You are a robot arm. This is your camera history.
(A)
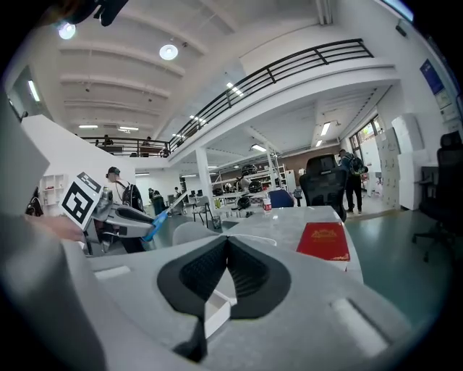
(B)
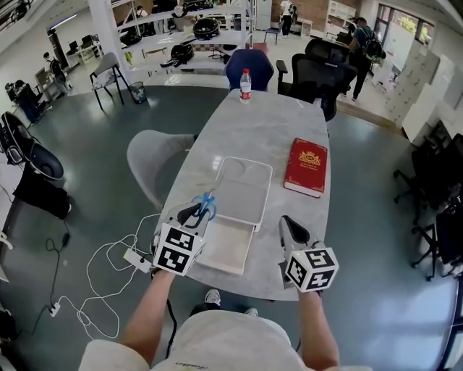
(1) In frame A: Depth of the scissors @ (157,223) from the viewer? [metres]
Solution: It's 0.20 m away.
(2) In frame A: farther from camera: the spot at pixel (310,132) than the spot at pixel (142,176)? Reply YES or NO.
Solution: NO.
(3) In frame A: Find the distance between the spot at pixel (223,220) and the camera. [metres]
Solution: Looks like 3.31 m.
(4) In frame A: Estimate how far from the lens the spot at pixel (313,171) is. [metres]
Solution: The depth is 0.91 m.
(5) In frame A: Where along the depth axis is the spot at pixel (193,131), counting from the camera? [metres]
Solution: It's about 3.92 m away.
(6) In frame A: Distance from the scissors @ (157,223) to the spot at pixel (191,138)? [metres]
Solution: About 3.68 m apart.
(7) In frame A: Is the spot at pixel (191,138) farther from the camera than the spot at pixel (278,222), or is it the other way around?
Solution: It would be the spot at pixel (191,138).
